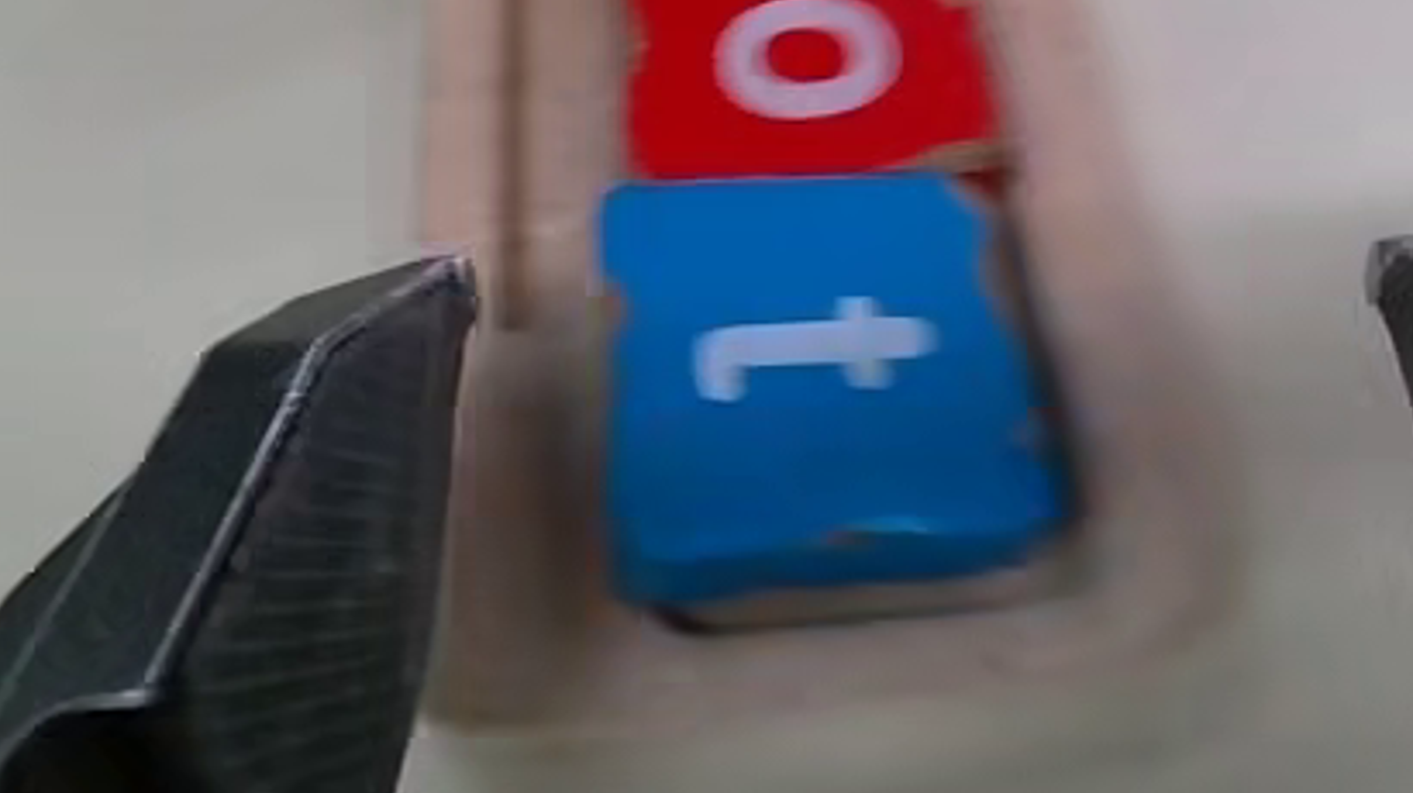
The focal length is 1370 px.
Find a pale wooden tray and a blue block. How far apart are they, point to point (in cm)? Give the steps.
Pale wooden tray: at (542, 653), depth ≈ 9.8 cm
Blue block: at (825, 412), depth ≈ 9.7 cm
Gap across the image ≈ 2.7 cm
Depth gap = 9.8 - 9.7 = 0.1 cm
Total distance = √(gap across the image² + depth gap²) = √(2.7² + 0.1²) = 2.7 cm
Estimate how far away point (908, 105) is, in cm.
11.4
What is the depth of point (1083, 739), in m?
0.093
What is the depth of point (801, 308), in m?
0.102
